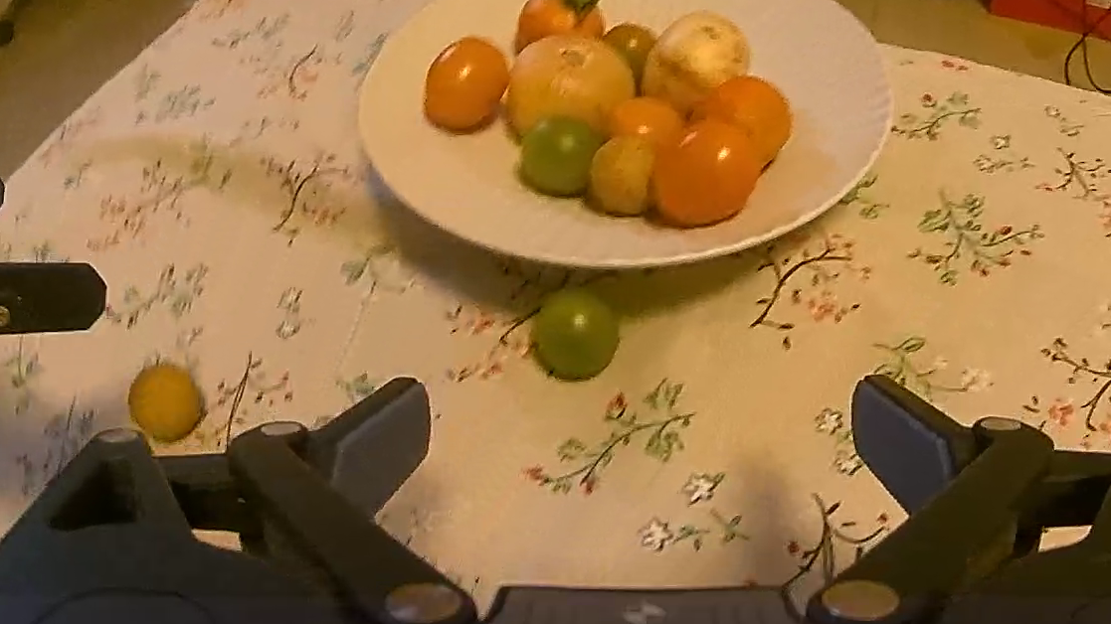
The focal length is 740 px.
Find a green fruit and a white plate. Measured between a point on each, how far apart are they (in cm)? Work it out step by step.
Green fruit: pixel (577, 331), depth: about 22.7 cm
White plate: pixel (457, 196), depth: about 25.0 cm
Gap across the image: about 6.1 cm
Depth gap = 25.0 - 22.7 = 2.3 cm
Straight-line distance = sqrt(gap across the image^2 + depth gap^2) = sqrt(6.1^2 + 2.3^2) = 6.5 cm
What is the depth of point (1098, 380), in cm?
21.5
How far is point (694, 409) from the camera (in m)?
0.22
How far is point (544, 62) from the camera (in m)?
0.28
